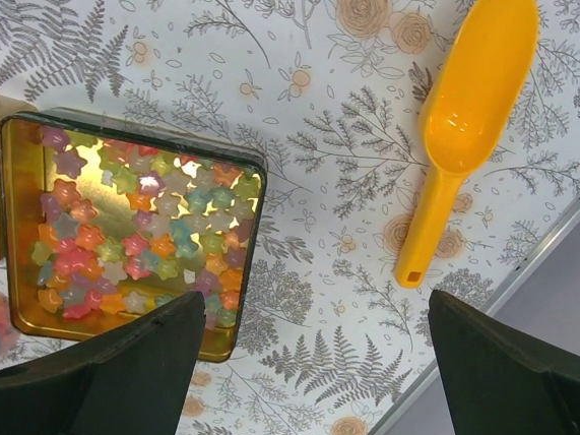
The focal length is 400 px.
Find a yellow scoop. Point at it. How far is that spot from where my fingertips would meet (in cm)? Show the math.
Where the fingertips would meet: at (316, 299), depth ~ 14.9 cm
Yellow scoop: at (467, 102), depth ~ 29.2 cm
Forward = object depth - fingertip depth = 29.2 - 14.9 = 14.3 cm
Right of the fingertips ~ 11.0 cm
Down from the fingertips ~ -12.7 cm
Distance = sqrt(forward**2 + right**2 + down**2) = sqrt(14.3**2 + 11.0**2 + (-12.7)**2) = 22.1 cm
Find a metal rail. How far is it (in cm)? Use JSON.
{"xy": [564, 219], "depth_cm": 36.7}
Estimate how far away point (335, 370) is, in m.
0.413
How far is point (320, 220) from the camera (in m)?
0.347
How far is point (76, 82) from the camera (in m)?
0.291
